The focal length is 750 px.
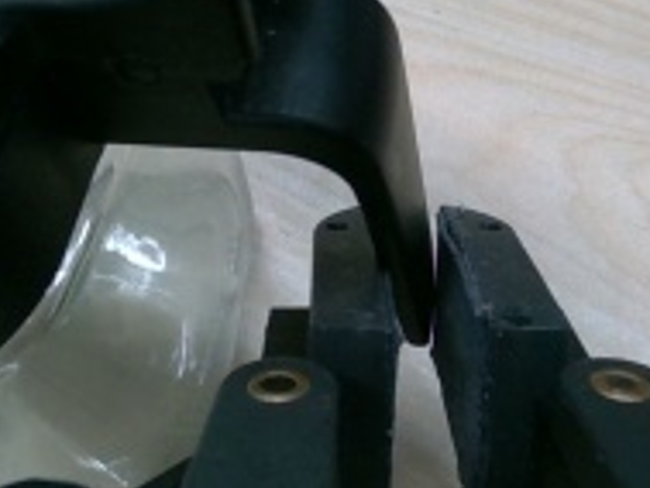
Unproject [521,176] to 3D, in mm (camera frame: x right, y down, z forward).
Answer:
(38, -13, 144)

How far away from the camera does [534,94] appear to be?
15.4cm

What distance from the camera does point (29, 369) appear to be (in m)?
0.118

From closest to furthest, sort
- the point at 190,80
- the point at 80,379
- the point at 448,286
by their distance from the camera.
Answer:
1. the point at 190,80
2. the point at 448,286
3. the point at 80,379

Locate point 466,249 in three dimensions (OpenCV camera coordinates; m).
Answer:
(0.017, 0.001, 0.091)

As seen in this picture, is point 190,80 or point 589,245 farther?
point 589,245

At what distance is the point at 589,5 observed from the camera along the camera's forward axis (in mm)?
166

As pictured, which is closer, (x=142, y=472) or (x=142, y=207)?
(x=142, y=472)

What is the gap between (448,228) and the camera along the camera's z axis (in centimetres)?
9.7

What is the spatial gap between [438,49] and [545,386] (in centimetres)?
10.5

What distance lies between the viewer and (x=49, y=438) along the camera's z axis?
4.27 inches

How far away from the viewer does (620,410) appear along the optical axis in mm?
67

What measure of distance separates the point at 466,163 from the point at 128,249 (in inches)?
2.61

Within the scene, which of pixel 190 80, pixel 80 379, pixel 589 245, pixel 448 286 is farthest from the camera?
pixel 589 245

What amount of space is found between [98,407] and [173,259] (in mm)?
27

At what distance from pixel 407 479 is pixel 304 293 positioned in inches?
1.32

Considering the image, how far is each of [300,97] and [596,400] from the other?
1.51 inches

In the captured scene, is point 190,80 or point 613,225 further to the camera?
point 613,225

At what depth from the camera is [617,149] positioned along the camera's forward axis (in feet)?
0.478

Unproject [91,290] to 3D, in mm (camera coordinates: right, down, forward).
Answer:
(-39, 8, 127)

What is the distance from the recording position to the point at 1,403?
4.41 inches

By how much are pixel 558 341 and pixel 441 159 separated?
7.8 centimetres

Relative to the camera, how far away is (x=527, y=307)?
7.8 cm
